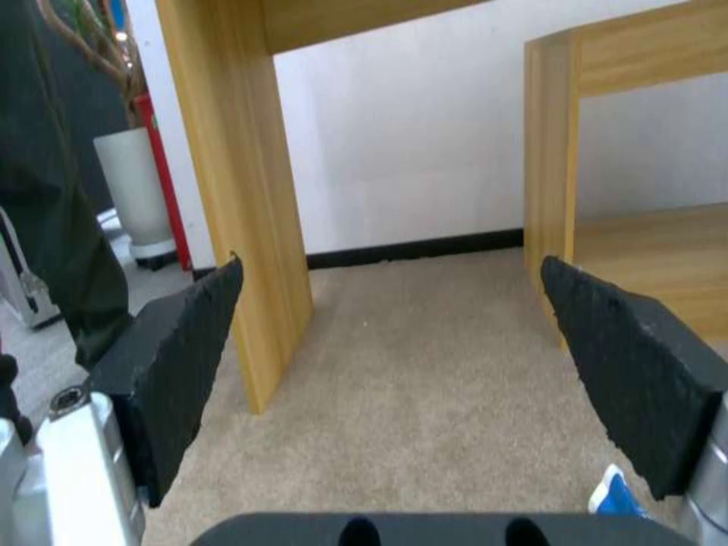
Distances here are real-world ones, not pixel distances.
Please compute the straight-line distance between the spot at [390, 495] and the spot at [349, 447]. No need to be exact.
Just about 118 millimetres.
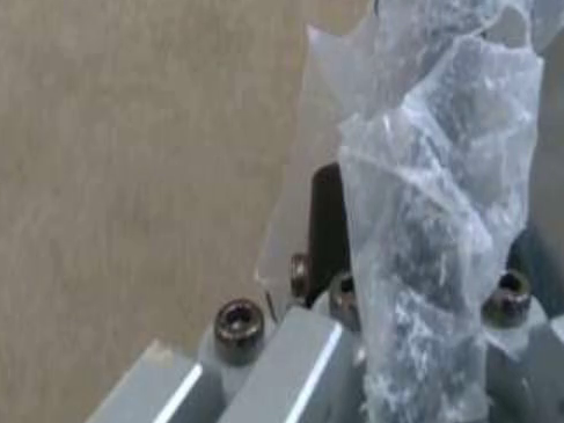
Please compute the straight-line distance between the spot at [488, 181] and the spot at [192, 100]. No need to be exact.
Just about 382 millimetres.
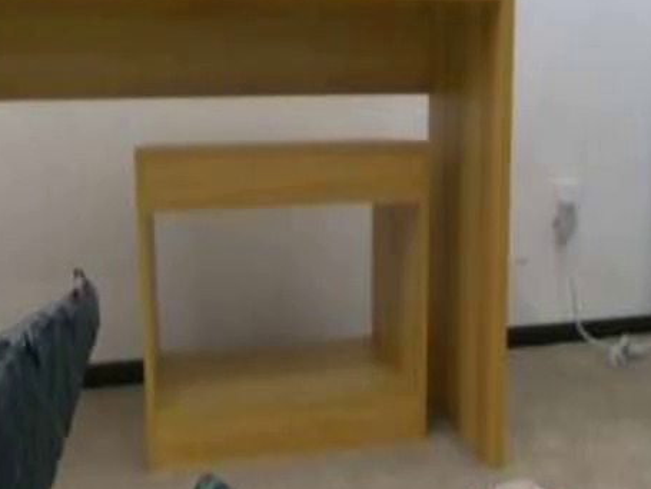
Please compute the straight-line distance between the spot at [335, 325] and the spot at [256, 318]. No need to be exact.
Just about 218 millimetres.
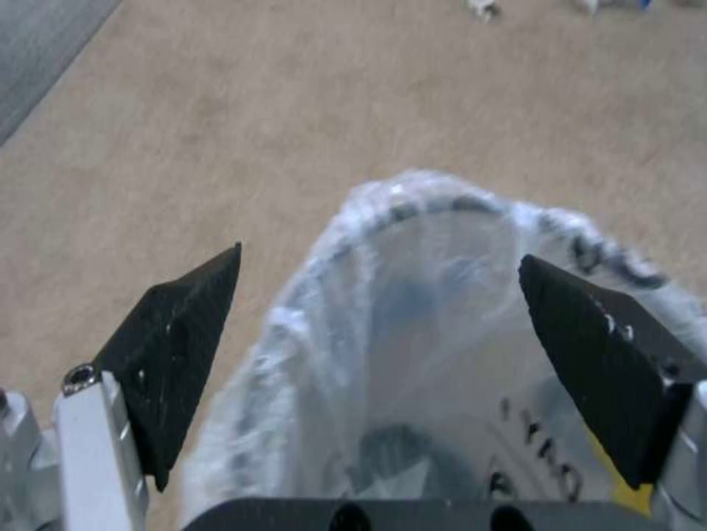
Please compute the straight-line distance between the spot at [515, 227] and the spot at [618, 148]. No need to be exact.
Just about 562 millimetres.
